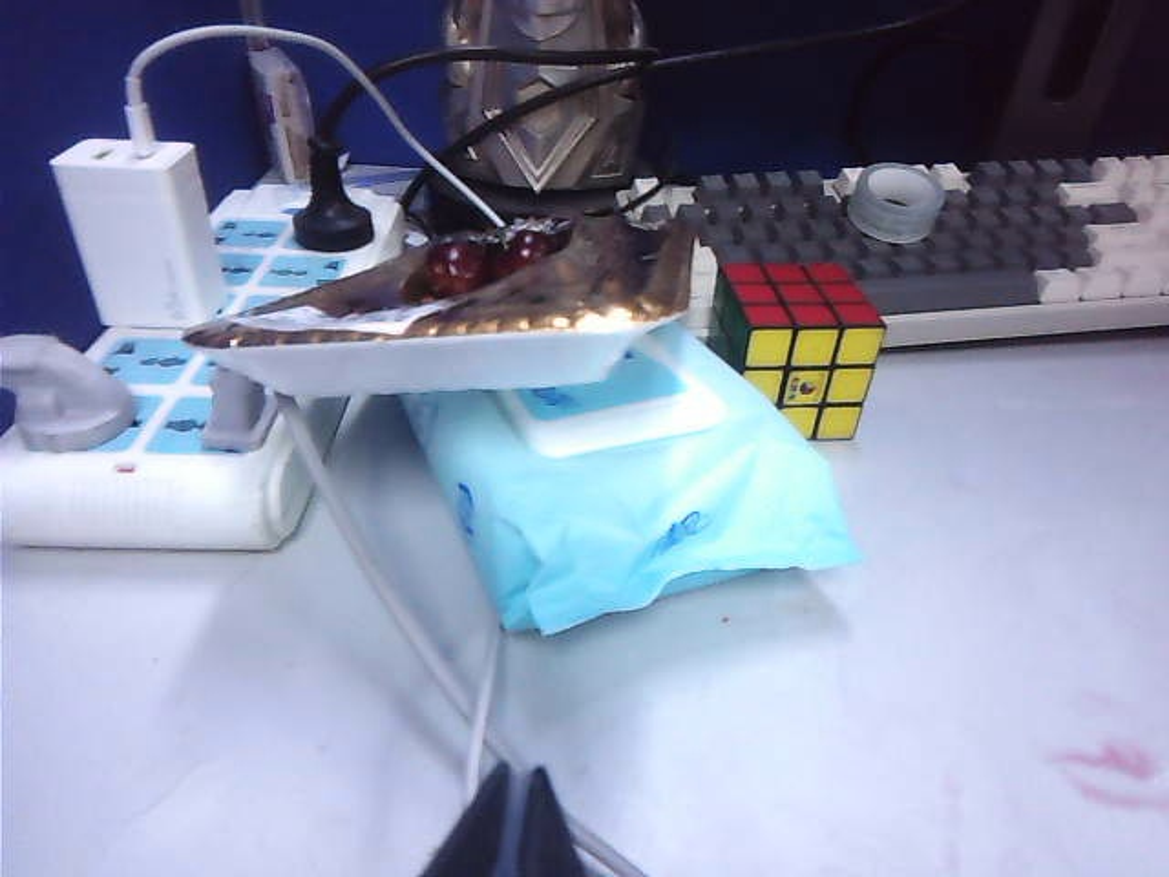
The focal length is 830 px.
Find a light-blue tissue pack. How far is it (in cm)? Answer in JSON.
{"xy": [581, 538], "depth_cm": 24.5}
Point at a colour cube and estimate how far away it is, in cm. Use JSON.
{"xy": [797, 329], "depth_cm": 31.7}
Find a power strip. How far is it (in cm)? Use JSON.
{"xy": [148, 488], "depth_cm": 27.1}
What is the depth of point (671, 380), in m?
0.299
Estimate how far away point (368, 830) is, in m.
0.215
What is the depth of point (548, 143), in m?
0.472
